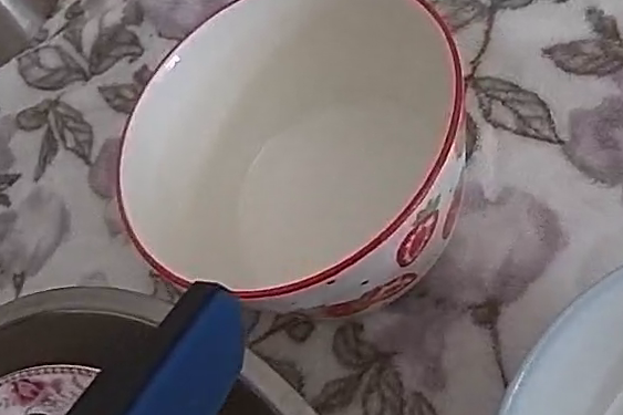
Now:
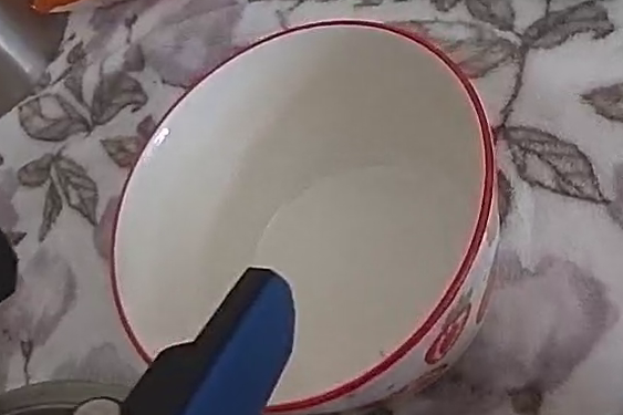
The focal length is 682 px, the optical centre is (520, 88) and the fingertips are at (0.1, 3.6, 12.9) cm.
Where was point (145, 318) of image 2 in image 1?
[147, 227]
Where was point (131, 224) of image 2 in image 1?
[133, 157]
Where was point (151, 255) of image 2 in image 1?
[152, 183]
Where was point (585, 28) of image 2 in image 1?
out of view
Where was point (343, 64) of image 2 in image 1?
[334, 13]
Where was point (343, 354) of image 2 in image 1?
[319, 255]
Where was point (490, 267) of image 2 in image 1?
[454, 192]
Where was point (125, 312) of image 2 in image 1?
[134, 231]
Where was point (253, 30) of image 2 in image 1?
out of view
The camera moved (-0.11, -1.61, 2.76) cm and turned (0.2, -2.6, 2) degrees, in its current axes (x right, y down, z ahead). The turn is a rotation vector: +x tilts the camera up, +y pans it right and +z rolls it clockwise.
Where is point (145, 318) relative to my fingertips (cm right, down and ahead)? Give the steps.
Same point in image 1: (147, 227)
Lens distortion: too large to triangulate
Estimated depth ~ 15.5 cm
Right of the camera ~ -10.0 cm
Down from the camera ~ 6.1 cm
From the fingertips = (right, down, depth) - fingertips = (-10.0, 6.1, 15.5) - (0.1, 3.6, 12.9) = (-10.1, 2.5, 2.6) cm
Between the fingers? no
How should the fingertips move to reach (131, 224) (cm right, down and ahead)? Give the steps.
Same point in image 1: (133, 157)
Lens distortion: too large to triangulate
Estimated depth ~ 17.2 cm
Right of the camera ~ -11.3 cm
Down from the camera ~ 3.9 cm
From the fingertips = (right, down, depth) - fingertips = (-11.3, 3.9, 17.2) - (0.1, 3.6, 12.9) = (-11.4, 0.3, 4.3) cm
Between the fingers? no
